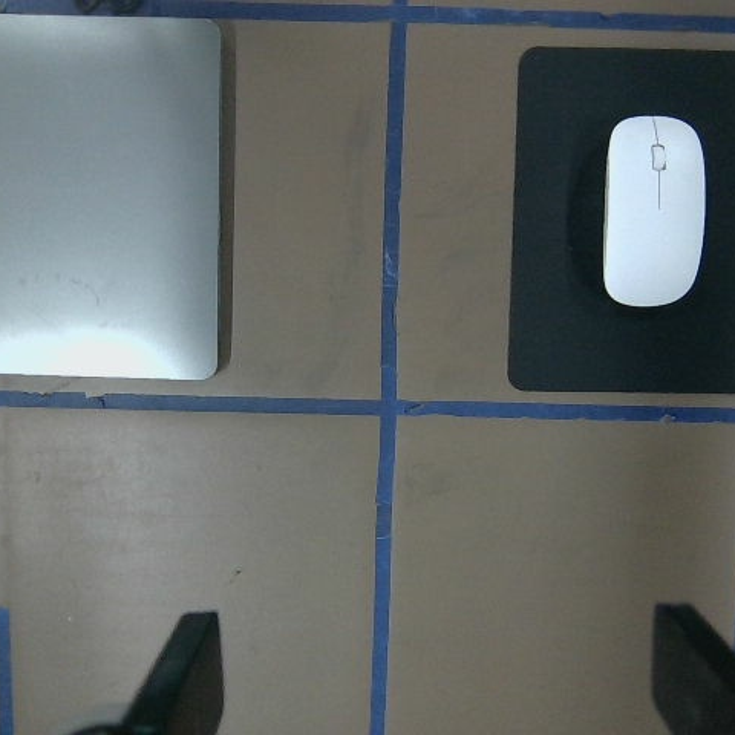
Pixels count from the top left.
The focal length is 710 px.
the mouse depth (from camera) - 41 cm
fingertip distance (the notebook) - 36 cm
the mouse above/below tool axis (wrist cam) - up: 12 cm
